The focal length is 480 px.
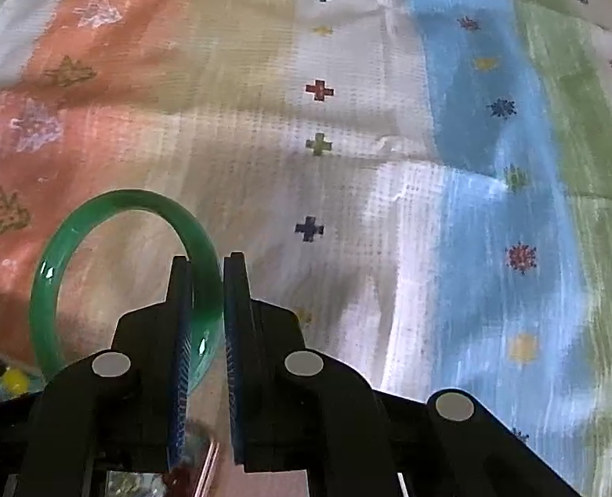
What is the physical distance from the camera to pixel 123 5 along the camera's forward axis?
0.34 meters

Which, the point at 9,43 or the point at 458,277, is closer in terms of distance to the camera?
the point at 458,277

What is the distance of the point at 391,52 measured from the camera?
0.35 m

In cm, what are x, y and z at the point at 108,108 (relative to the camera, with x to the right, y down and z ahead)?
(-12.8, -9.0, 28.5)

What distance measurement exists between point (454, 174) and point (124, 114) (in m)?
0.22

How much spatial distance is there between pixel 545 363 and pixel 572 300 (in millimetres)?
48

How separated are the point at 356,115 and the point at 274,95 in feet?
0.19

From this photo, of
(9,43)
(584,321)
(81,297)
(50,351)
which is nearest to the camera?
(50,351)

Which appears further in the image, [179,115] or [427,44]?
[427,44]

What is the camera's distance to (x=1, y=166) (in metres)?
0.27

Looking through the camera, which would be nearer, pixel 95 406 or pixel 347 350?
pixel 95 406

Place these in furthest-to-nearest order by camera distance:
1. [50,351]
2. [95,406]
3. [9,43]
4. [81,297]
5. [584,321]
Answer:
[9,43], [584,321], [81,297], [50,351], [95,406]

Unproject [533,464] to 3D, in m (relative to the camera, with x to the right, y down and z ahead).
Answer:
(0.037, 0.036, 0.066)

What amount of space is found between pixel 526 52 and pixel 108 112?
14.12 inches

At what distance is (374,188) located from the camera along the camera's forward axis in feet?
0.94

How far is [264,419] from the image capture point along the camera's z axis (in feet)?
0.25

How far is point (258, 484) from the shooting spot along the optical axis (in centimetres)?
21.3

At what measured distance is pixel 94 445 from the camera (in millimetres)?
64

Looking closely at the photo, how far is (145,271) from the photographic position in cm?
25.8

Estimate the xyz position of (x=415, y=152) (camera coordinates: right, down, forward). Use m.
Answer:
(0.072, -0.060, 0.303)

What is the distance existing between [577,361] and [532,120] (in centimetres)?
18.0

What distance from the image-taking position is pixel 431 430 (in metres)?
0.07

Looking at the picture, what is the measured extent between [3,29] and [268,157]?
26.1 centimetres
